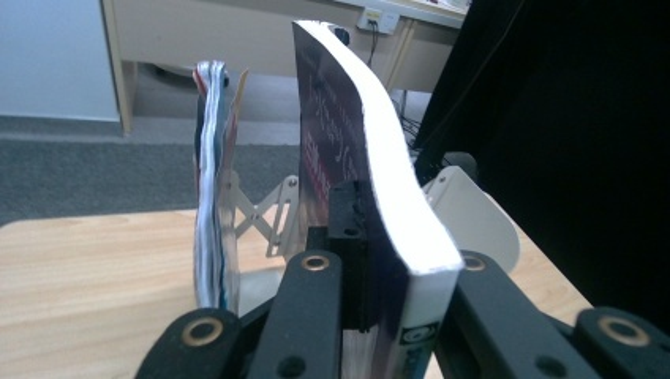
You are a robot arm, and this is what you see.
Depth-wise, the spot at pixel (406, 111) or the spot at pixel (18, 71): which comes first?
spot at pixel (18, 71)
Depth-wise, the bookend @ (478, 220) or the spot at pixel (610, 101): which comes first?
bookend @ (478, 220)
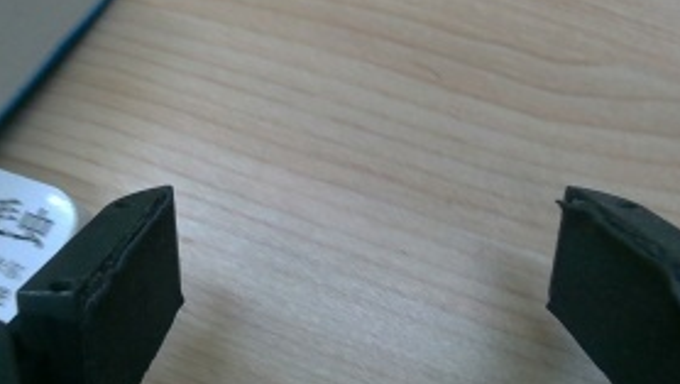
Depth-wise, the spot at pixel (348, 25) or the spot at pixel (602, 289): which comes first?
spot at pixel (602, 289)
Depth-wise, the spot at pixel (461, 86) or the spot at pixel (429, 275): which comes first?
spot at pixel (429, 275)
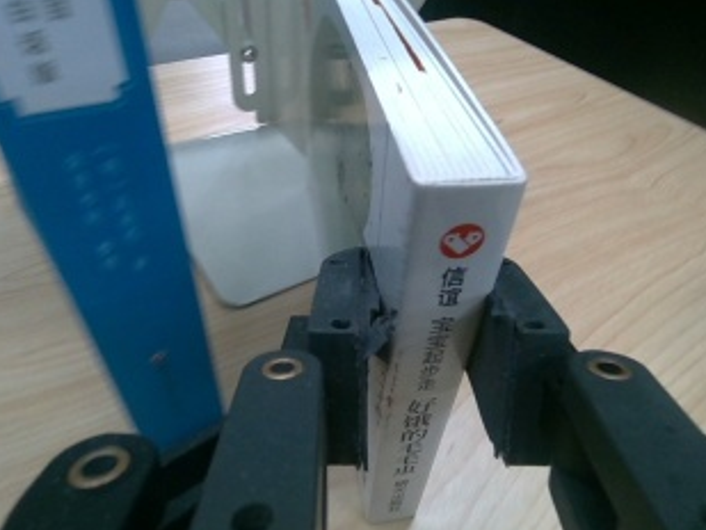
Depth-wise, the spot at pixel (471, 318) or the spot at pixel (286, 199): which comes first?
spot at pixel (471, 318)
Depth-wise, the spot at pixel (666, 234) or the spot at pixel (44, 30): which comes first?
spot at pixel (44, 30)
